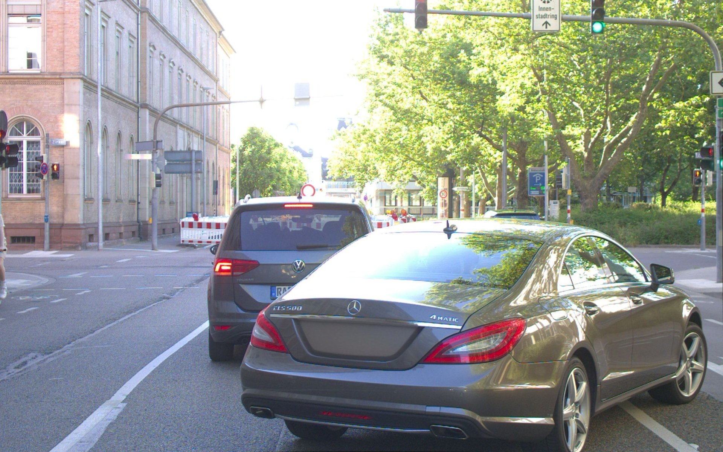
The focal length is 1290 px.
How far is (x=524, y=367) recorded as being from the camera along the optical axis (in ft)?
21.8

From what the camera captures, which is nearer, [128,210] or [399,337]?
[399,337]

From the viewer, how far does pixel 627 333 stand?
8129 mm

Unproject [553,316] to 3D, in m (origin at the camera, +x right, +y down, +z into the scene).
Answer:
(1.08, 0.53, 7.15)

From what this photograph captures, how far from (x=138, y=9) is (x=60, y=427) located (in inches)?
1823

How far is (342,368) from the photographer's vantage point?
7.00 metres

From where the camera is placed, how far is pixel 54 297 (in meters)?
22.5

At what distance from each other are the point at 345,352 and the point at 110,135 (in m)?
38.7

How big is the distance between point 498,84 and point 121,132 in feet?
73.3

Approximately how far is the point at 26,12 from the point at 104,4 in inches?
126

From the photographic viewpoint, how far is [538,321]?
6887 millimetres

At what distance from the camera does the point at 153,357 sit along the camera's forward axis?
13083mm

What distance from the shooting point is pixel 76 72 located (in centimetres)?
4424

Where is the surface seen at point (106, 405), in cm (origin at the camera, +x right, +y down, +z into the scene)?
(-197, 142, 1007)

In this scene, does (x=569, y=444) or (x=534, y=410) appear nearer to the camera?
(x=534, y=410)

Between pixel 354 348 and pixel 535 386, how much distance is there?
98cm

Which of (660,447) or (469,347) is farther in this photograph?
(660,447)

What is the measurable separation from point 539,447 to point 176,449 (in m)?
2.39

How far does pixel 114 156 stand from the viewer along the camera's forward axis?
49702 mm

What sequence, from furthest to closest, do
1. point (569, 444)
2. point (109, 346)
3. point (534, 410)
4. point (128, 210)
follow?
point (128, 210) → point (109, 346) → point (569, 444) → point (534, 410)

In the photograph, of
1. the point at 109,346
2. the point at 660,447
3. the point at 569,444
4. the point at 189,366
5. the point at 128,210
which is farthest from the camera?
the point at 128,210

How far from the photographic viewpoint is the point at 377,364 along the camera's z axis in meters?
6.85

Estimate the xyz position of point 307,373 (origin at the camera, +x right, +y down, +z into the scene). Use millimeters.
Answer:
(-282, 816, 6986)
